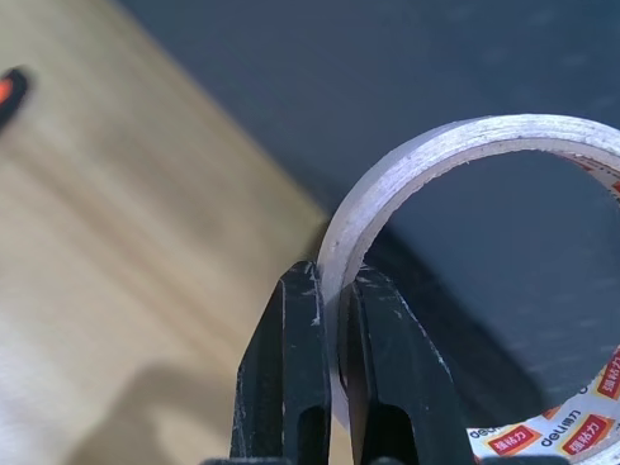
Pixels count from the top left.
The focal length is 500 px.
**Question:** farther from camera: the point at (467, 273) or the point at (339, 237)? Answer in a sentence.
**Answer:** The point at (467, 273) lies farther out.

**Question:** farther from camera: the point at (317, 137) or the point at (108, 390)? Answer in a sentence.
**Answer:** The point at (317, 137) lies farther out.

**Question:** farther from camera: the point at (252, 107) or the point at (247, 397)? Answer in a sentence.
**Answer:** The point at (252, 107) lies farther out.

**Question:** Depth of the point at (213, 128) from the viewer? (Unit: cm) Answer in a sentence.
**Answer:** It's about 28.9 centimetres away.

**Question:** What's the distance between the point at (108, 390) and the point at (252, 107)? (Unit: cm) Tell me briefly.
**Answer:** 17.8 centimetres or so.

